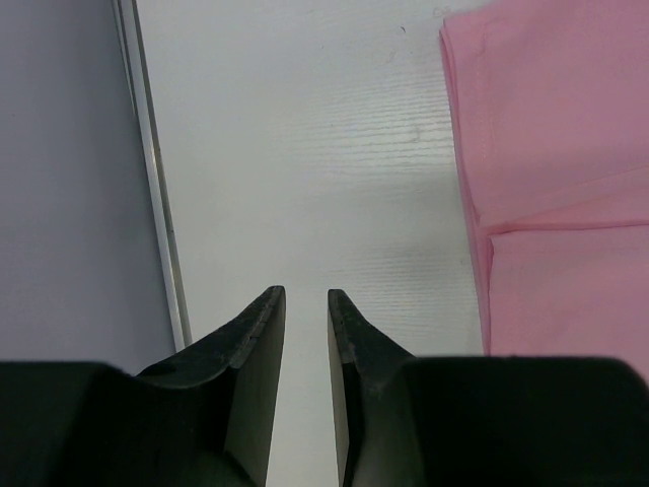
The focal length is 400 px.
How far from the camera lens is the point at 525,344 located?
264mm

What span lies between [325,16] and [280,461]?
353mm

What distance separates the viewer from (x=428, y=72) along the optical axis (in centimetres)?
24.9

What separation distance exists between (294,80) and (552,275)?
214mm

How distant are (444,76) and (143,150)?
249 mm

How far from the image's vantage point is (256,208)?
0.304m

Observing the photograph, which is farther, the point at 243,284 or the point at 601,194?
the point at 243,284

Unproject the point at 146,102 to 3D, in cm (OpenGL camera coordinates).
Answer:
(-14.2, 12.0, -32.2)

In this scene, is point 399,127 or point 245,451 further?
point 399,127

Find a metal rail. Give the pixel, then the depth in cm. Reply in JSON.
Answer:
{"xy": [153, 183], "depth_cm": 33.9}

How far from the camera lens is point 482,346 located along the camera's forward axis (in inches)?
10.74

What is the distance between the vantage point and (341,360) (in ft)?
0.277

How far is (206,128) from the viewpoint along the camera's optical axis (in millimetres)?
303

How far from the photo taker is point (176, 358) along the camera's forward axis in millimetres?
81

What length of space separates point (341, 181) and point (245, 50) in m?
0.116

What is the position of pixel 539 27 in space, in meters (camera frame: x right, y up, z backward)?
(0.127, 0.128, -0.226)

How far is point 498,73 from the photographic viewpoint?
0.237 meters

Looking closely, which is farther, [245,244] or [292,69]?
[245,244]
